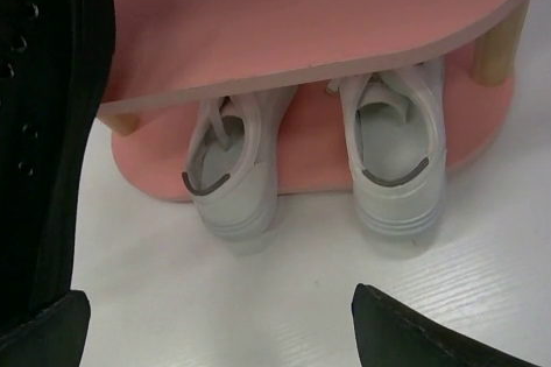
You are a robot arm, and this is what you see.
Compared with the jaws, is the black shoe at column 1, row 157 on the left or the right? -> left
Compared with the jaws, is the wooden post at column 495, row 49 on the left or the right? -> right
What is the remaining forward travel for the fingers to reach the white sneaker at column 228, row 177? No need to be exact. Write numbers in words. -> eighteen centimetres
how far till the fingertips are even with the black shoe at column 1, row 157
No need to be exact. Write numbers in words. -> eleven centimetres
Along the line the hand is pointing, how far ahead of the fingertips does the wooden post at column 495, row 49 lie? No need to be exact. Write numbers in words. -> twenty-four centimetres
